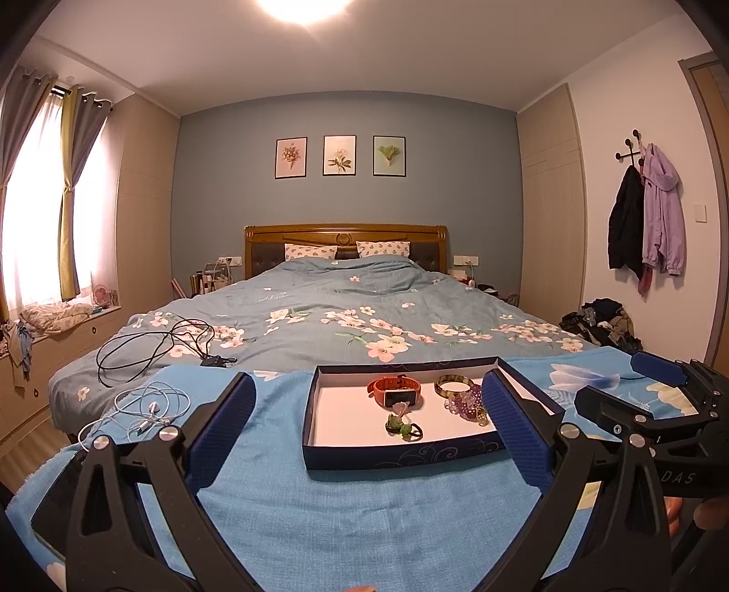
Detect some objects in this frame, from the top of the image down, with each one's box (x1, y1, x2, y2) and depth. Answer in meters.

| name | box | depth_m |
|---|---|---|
| framed flower picture | [323, 136, 356, 176] | 2.292 |
| framed flower picture | [373, 136, 406, 177] | 2.314 |
| framed flower picture | [275, 137, 307, 179] | 2.281 |
| patterned pillow | [356, 241, 410, 257] | 2.259 |
| patterned pillow | [285, 244, 337, 261] | 2.248 |
| black cable | [96, 317, 215, 388] | 0.771 |
| dark blue shallow box | [303, 357, 563, 470] | 0.299 |
| red wristwatch | [367, 375, 421, 409] | 0.342 |
| white cable | [77, 381, 191, 452] | 0.254 |
| green flower hair tie | [385, 414, 423, 442] | 0.284 |

